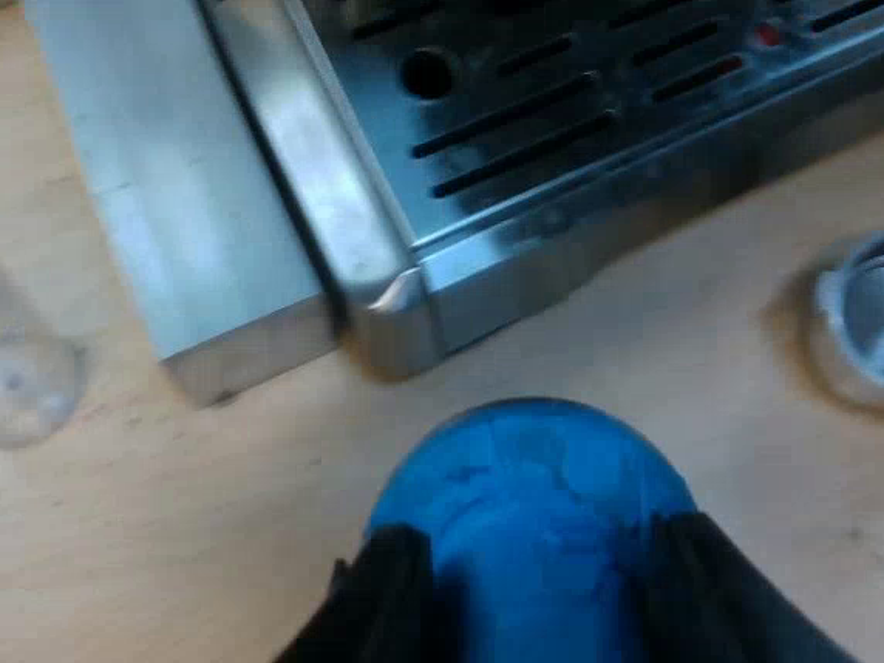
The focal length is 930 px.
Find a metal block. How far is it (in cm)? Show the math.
Location: (187, 198)
Edges: (98, 210), (254, 142)
Size in pixels = √((254 − 98)² + (210 − 142)²) = 170 px
True size ≈ 5.2 cm
Depth = focal length × true size / size in pixels = 930 × 5.2 / 170 = 28.4 cm
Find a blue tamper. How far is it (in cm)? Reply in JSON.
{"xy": [533, 469], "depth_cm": 12.1}
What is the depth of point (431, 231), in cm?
29.2
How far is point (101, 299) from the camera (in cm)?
33.7
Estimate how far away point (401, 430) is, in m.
0.330
